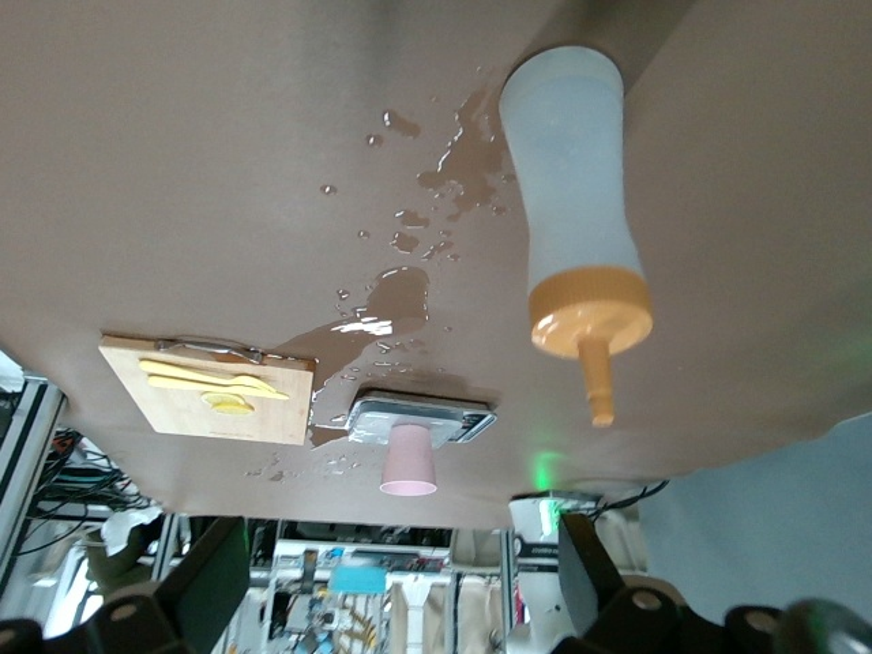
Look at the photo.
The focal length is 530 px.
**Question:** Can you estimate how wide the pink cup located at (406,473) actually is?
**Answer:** approx. 6.2 centimetres

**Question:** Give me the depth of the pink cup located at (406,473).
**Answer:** approx. 68.1 centimetres

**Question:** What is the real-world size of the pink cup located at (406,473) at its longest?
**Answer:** approx. 9.4 centimetres

